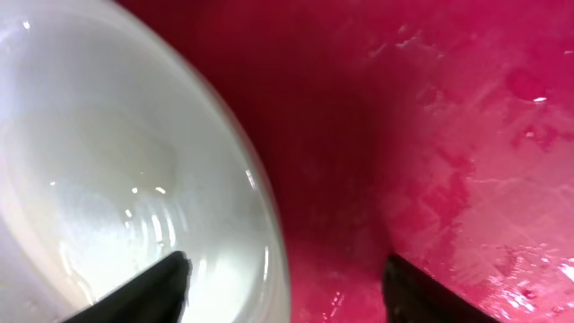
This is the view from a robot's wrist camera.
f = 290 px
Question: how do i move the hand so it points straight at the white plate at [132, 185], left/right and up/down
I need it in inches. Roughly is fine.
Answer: left 2 inches, up 1 inch

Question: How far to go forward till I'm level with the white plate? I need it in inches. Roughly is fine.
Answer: roughly 1 inch

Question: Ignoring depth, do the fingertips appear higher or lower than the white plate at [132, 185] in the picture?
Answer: lower

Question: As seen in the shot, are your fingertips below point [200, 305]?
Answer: no

